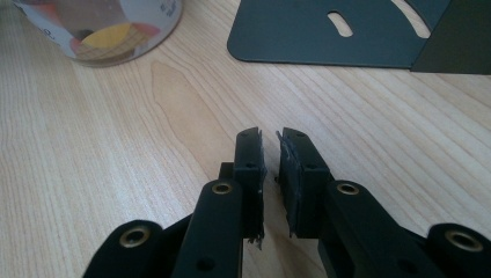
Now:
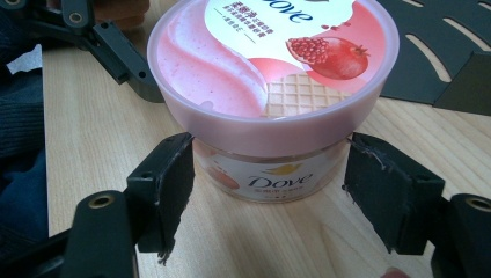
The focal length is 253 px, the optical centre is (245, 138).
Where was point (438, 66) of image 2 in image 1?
[414, 19]
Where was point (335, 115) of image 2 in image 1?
moved
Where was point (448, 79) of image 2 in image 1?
[427, 34]
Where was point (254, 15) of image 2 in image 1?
out of view
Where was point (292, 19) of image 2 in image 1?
out of view
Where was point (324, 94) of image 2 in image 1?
moved
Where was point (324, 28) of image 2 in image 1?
out of view
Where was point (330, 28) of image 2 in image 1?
out of view
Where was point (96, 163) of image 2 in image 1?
[10, 188]
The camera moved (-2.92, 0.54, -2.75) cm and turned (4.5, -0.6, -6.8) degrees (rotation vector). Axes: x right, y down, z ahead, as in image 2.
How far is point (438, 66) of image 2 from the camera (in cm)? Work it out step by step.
Same point in image 1: (414, 19)
Lens distortion: small
Corrected for the turn = (414, 19) rotated by (-4.5, 0.6, 6.8) degrees = (424, 62)
Disparity in x = 424 - 438 = -14 px
Pixels from centre = 424 - 245 = 179 px
Depth = (focal length * move right - pixels from centre * move ahead) / disparity = (253 * (-2.92) - 179 * (-2.75)) / (-14) = (-738.76 - (-492.25)) / (-14) = -246.51 / (-14) = 17.6 cm
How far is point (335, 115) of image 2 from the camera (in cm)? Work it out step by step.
Same point in image 1: it moved, so can't triangulate
Depth by eye: about 6.7 cm
